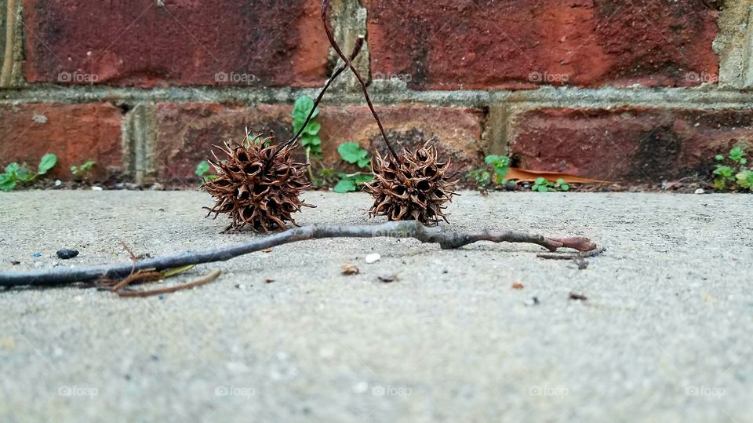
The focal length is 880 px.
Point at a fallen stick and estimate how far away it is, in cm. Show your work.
Position in the image: (172, 288)
Edge pixels: (120, 296), (221, 272)
Span in pixels = sqrt((221 - 120)^2 + (296 - 272)^2) = 104 px
Actual span: about 3.3 cm
Distance = focal length * actual span / span in pixels = 880 * 3.3 / 104 = 27.9 cm
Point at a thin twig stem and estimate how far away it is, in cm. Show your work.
Position in the image: (323, 91)
Edge pixels: (270, 160), (362, 38)
Span in pixels = sqrt((362 - 270)^2 + (160 - 38)^2) = 153 px
Actual span: about 5.6 cm
Distance = focal length * actual span / span in pixels = 880 * 5.6 / 153 = 32.2 cm
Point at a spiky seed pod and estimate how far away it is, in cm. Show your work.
Position in the image: (257, 185)
Edge pixels: (205, 182), (312, 206)
Span in pixels = sqrt((312 - 205)^2 + (206 - 182)^2) = 110 px
Actual span: about 4.3 cm
Distance = focal length * actual span / span in pixels = 880 * 4.3 / 110 = 34.4 cm
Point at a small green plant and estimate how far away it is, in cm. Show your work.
Position in the image: (308, 132)
Edge pixels: (301, 95), (318, 184)
Span in pixels = sqrt((318 - 301)^2 + (184 - 95)^2) = 91 px
Actual span: about 4.9 cm
Distance = focal length * actual span / span in pixels = 880 * 4.9 / 91 = 47.4 cm
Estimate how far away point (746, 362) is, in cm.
22.7
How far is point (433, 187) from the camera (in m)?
0.339
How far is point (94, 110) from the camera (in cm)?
48.1
